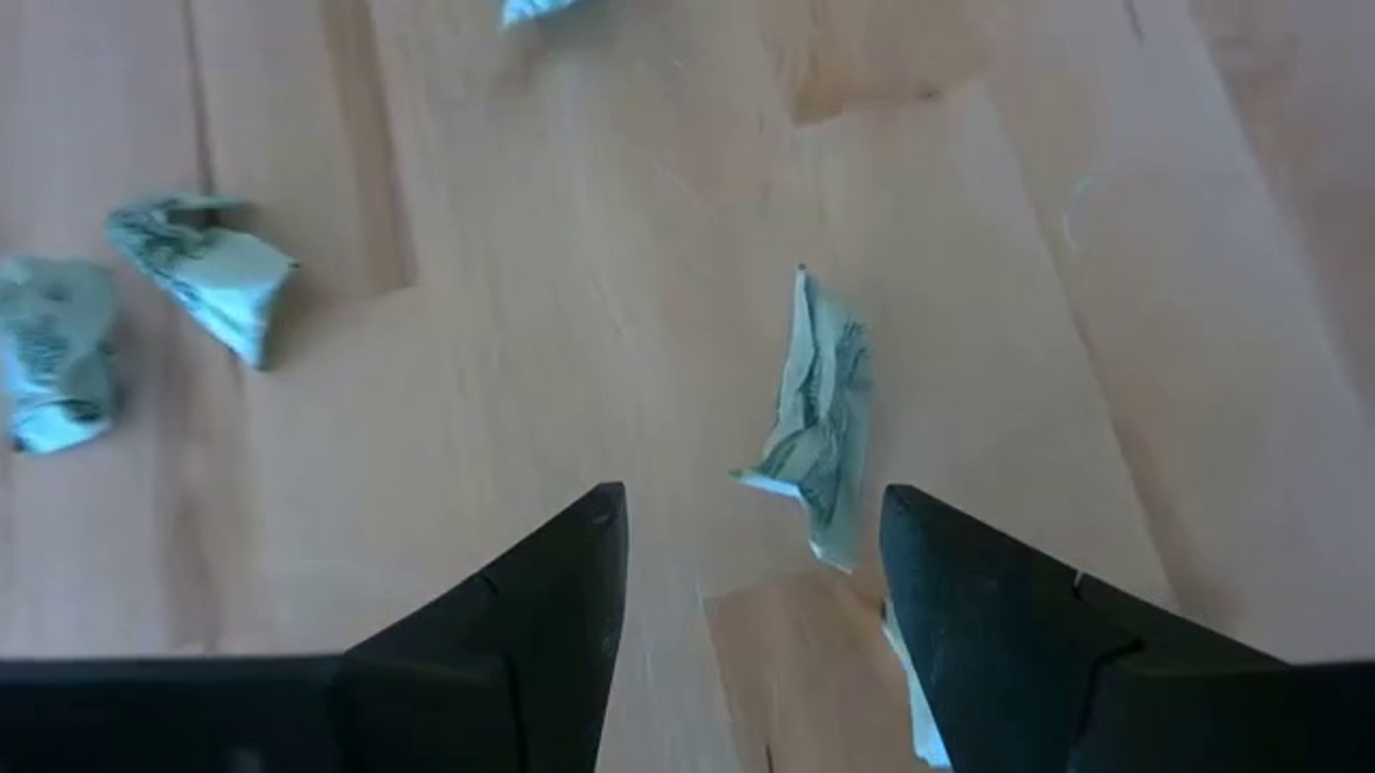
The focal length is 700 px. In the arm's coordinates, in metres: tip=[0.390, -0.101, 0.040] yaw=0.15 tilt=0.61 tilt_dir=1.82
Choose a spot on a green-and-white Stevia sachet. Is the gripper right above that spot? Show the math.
Green-and-white Stevia sachet: at (211, 265)
Spot straight below the gripper: (755, 526)
Error right in the picture ≈ -0.108 m
Error up in the picture ≈ 0.052 m
Picture right, in the arm's axes = (cos(yaw), sin(yaw)) = (cos(0.15), sin(0.15)) = (0.989, 0.149)
Picture up, in the arm's axes = (-sin(yaw), cos(yaw)) = (-0.149, 0.989)
Move = error right · picture right + error up · picture up = -0.108 · (0.989, 0.149) + 0.052 · (-0.149, 0.989) = (-0.115, 0.035) m
New position = tip + move = (0.390, -0.101) + (-0.115, 0.035) = (0.275, -0.066) m
Length of the move = √((-0.115)² + 0.035²) = 0.120 m
Lined up (within 0.02 m)? 0.120 ≥ 0.02, so no
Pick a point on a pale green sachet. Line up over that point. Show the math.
Pale green sachet: at (54, 290)
Spot straight below the gripper: (755, 526)
Error right in the picture ≈ -0.149 m
Error up in the picture ≈ 0.051 m
Picture right, in the arm's axes = (cos(yaw), sin(yaw)) = (cos(0.15), sin(0.15)) = (0.989, 0.149)
Picture up, in the arm's axes = (-sin(yaw), cos(yaw)) = (-0.149, 0.989)
Move = error right · picture right + error up · picture up = -0.149 · (0.989, 0.149) + 0.051 · (-0.149, 0.989) = (-0.155, 0.028) m
New position = tip + move = (0.390, -0.101) + (-0.155, 0.028) = (0.235, -0.073) m
Length of the move = √((-0.155)² + 0.028²) = 0.158 m
Lined up before moving (within 0.02 m)? 0.158 ≥ 0.02, so no
